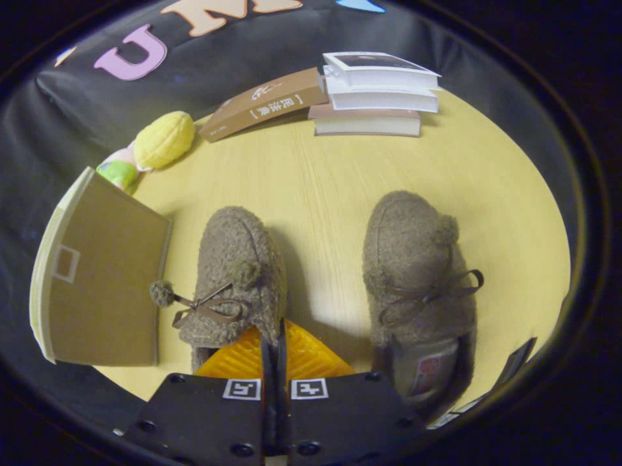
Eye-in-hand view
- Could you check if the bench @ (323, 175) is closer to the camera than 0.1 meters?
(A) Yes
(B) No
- (B) No
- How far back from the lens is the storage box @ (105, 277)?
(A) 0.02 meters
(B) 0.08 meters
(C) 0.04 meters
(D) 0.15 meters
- (D) 0.15 meters
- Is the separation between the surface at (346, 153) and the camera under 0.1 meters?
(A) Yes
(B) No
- (B) No
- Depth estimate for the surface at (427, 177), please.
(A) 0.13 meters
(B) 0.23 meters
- (B) 0.23 meters
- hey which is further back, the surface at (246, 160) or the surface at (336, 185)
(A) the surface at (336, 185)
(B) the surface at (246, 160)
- (B) the surface at (246, 160)
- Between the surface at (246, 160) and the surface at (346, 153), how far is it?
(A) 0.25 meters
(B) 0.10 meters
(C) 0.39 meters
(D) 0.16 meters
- (D) 0.16 meters
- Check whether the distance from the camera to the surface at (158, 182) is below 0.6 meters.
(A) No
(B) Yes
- (B) Yes
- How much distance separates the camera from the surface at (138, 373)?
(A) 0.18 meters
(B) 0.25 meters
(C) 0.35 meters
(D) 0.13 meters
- (A) 0.18 meters
